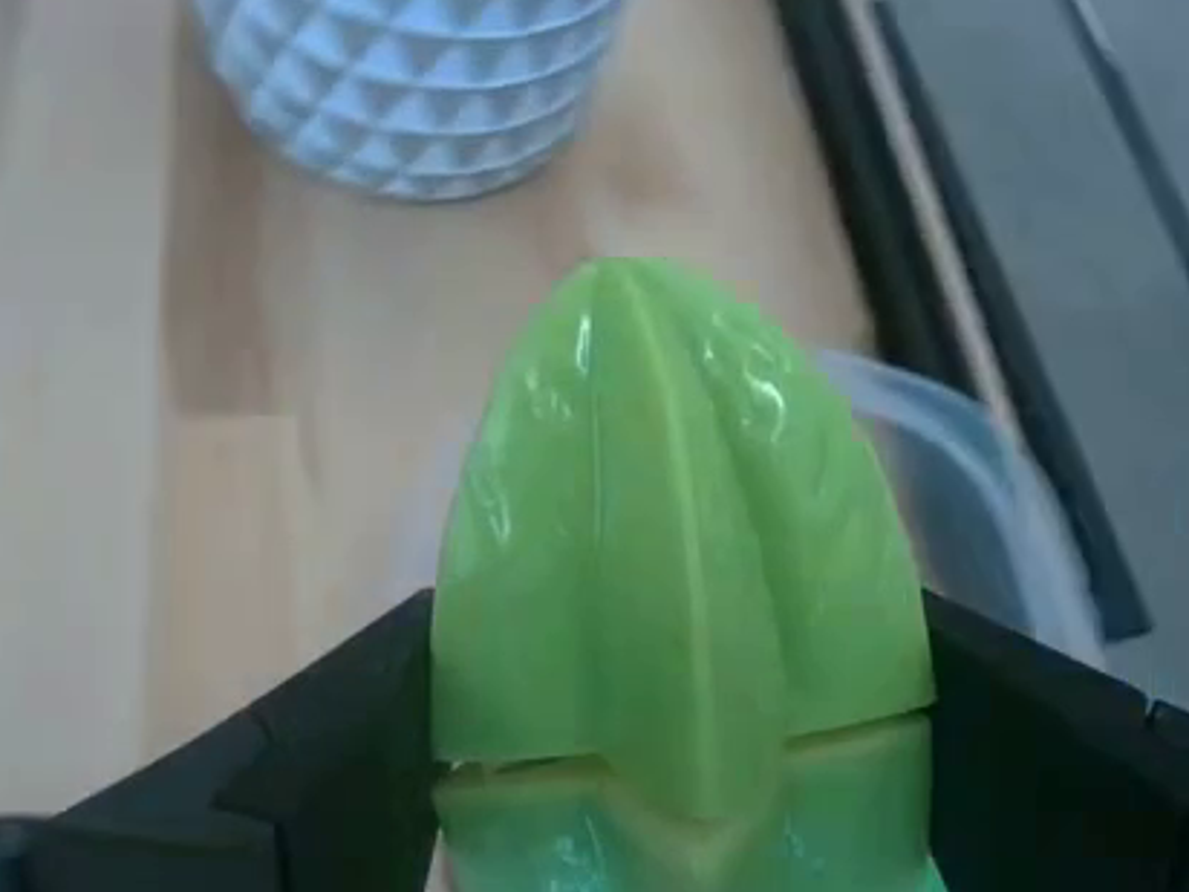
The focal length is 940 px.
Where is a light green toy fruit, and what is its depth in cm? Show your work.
Position in the image: (679, 613)
Edge pixels: (434, 616), (924, 616)
Size in the image = 924 - 434 = 490 px
Actual size ~ 4.7 cm
Depth = focal length * actual size / size in the image = 940 * 4.7 / 490 = 9.0 cm
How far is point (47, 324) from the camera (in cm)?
25.2
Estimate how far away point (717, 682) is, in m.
0.083
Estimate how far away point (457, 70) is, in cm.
24.6
